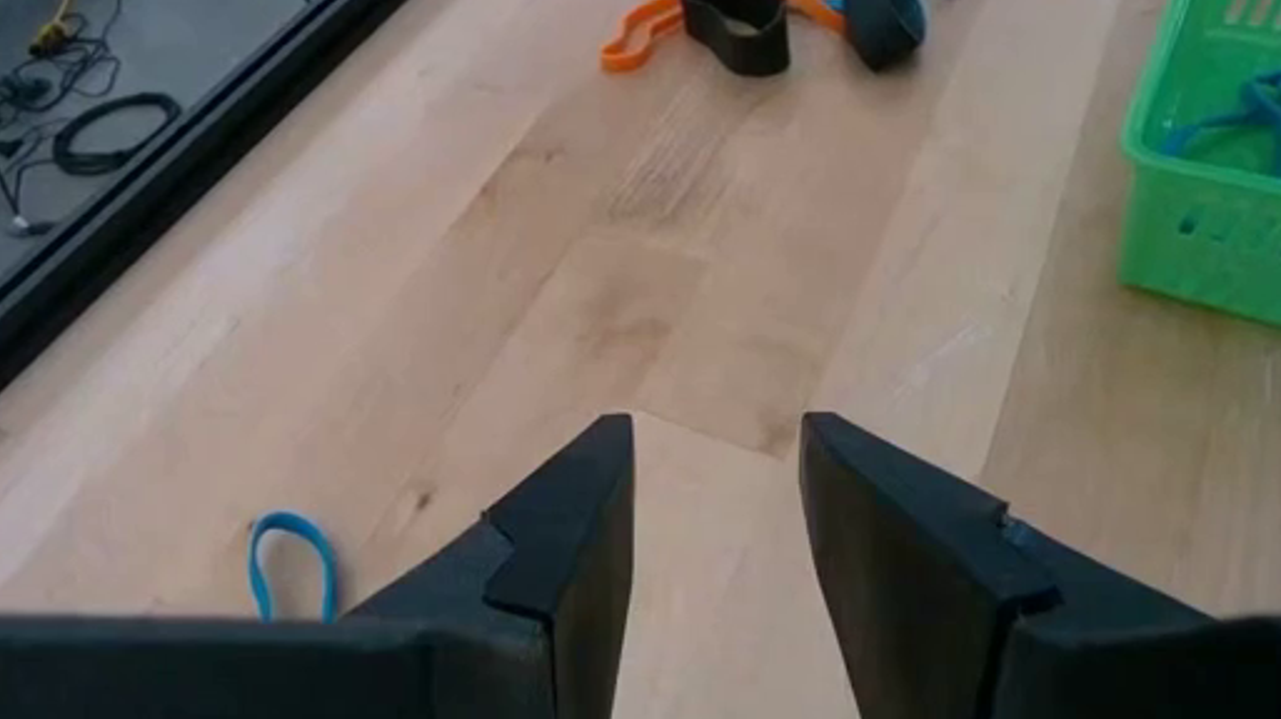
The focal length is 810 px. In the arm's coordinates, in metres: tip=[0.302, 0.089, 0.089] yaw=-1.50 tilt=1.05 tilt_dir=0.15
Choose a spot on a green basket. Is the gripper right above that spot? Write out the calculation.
Green basket: at (1277, 250)
Where the gripper would land: (749, 680)
Error right in the picture ~ 0.132 m
Error up in the picture ~ 0.077 m
Picture right, in the arm's axes = (cos(yaw), sin(yaw)) = (cos(-1.50), sin(-1.50)) = (0.071, -0.997)
Picture up, in the arm's axes = (-sin(yaw), cos(yaw)) = (0.997, 0.071)
Move = error right * picture right + error up * picture up = 0.132 * (0.071, -0.997) + 0.077 * (0.997, 0.071) = (0.086, -0.126) m
Target = tip + move = (0.302, 0.089) + (0.086, -0.126) = (0.388, -0.037) m
Length of the move = sqrt(0.086**2 + (-0.126)**2) = 0.153 m
Lined up (within 0.02 m)? 0.153 >= 0.02, so no
